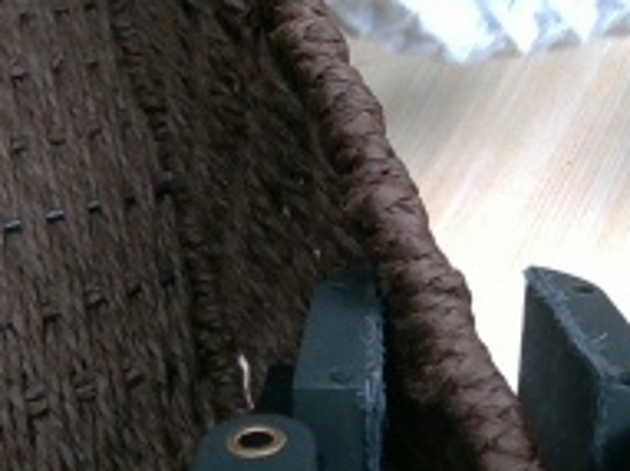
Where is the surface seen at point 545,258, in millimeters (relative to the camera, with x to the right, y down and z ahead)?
(80, 8, 241)

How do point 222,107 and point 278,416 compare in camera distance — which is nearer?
point 278,416

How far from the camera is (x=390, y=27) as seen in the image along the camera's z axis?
14.8cm

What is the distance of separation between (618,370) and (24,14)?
228 millimetres

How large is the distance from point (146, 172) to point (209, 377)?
2.63 inches

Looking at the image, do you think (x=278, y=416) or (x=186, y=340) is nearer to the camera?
(x=278, y=416)

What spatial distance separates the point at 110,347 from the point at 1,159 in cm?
6.6

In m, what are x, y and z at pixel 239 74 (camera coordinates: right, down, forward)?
(-0.015, -0.032, 0.147)

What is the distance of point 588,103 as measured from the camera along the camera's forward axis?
0.285 m

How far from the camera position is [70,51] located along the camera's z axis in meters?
0.240

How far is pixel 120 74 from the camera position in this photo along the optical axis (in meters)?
0.239

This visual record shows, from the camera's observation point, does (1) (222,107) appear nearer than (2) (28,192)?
Yes

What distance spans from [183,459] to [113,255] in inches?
2.41

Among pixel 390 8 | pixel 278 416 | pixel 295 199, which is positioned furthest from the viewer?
pixel 390 8

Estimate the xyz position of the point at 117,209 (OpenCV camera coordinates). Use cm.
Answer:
(-5.7, -0.7, 21.5)

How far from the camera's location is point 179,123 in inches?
8.33

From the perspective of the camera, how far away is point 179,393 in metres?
0.192

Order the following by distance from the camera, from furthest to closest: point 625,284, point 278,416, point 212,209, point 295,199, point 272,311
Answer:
point 625,284 > point 212,209 > point 272,311 > point 295,199 > point 278,416

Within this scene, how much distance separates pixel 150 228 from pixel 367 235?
132 millimetres

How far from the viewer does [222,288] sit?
198 mm

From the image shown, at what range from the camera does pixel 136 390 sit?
0.190 m

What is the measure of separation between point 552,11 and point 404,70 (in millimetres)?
127

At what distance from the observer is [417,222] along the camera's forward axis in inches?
3.64
